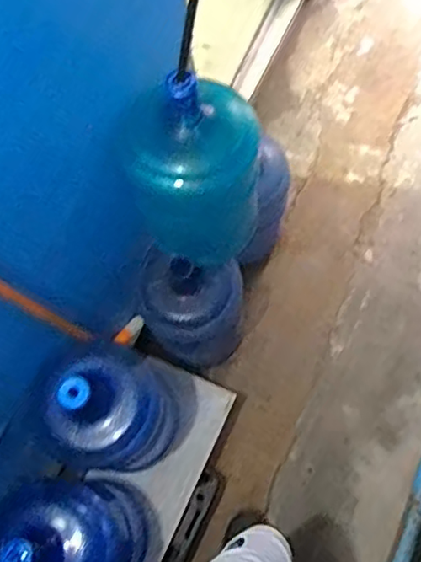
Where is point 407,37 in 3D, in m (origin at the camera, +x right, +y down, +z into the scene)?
(0.658, -0.813, 1.941)

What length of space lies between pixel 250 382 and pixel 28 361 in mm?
677

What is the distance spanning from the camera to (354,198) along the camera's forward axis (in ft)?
5.757

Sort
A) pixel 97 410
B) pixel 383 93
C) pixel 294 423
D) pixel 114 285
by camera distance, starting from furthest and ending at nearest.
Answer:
pixel 383 93 > pixel 294 423 > pixel 114 285 > pixel 97 410

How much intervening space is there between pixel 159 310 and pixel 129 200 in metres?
0.301

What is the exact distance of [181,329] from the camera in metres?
1.318

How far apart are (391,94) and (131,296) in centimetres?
114.0

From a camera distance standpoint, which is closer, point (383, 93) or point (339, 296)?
point (339, 296)

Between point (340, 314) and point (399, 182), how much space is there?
46.0cm

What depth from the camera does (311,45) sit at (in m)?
1.921

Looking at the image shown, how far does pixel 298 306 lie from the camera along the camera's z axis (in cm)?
165.3

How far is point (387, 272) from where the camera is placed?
5.500ft

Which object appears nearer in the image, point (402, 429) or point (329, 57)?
point (402, 429)

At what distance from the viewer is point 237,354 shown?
1.616 metres

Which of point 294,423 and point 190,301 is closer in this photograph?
point 190,301

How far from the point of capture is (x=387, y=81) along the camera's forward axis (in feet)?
6.165

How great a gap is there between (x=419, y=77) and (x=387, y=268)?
672mm

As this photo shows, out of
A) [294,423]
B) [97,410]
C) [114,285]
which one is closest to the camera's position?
[97,410]

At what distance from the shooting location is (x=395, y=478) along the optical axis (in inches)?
57.94

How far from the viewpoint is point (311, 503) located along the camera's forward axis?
1.443 m

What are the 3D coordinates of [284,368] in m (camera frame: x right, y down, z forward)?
(0.202, 0.241, 1.585)

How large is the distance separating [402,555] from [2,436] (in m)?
0.881

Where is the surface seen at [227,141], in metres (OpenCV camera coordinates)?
(0.030, -0.242, 1.013)
